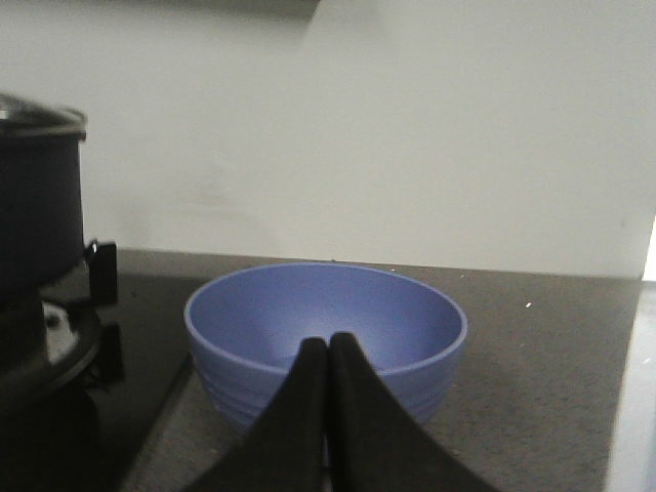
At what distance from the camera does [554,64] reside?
0.554 metres

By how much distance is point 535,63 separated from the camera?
0.553 metres

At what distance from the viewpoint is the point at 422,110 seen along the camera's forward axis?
56.5 cm

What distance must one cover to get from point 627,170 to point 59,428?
60.5cm

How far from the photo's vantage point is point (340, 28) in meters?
0.543

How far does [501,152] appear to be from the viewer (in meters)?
0.577

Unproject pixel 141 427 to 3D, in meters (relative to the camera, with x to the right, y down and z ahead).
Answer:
(-0.105, 0.107, 0.280)

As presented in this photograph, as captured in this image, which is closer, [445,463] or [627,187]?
[445,463]

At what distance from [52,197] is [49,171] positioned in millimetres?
15

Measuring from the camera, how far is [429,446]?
7.1 cm

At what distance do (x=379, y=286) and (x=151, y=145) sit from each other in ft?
1.193

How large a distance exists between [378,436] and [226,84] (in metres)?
0.535

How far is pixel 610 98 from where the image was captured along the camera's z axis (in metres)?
0.563

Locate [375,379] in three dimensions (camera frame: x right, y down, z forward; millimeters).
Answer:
(8, 26, 91)

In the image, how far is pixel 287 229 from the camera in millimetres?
598

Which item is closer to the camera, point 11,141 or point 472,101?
point 11,141

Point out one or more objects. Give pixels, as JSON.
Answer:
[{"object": "bowl", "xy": [324, 333]}]
